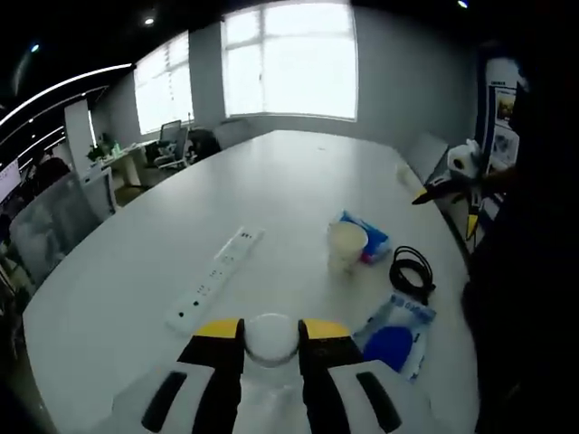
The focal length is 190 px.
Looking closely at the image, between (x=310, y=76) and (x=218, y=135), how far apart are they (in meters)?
1.337

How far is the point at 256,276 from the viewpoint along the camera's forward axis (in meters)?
0.358

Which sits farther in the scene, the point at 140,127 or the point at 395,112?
the point at 140,127

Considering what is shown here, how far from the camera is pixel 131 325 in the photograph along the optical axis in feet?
0.828

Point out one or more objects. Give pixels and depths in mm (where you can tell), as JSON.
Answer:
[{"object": "coiled black cable", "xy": [412, 271]}, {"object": "clear plastic water bottle", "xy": [270, 342]}, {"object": "long white power strip", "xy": [215, 277], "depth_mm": 356}, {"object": "blue tissue pack", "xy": [372, 236], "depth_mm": 384}, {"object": "paper cup", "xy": [346, 248], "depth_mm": 290}]

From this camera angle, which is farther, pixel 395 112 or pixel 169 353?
pixel 395 112

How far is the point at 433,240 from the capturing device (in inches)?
15.94

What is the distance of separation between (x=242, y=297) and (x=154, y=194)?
663 millimetres

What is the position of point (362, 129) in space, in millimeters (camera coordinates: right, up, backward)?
(892, 1069, -1738)

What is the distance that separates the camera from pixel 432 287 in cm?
28.7

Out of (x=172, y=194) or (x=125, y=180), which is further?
(x=125, y=180)

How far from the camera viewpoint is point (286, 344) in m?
0.084

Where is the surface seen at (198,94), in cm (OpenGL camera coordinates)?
(-124.8, 206.2, -222.4)

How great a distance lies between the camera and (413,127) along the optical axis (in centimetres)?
144.5

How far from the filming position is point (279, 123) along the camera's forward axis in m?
2.105

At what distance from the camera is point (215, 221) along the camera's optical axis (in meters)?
0.507

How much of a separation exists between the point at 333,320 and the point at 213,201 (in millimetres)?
504

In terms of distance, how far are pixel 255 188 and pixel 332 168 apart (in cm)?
36.3
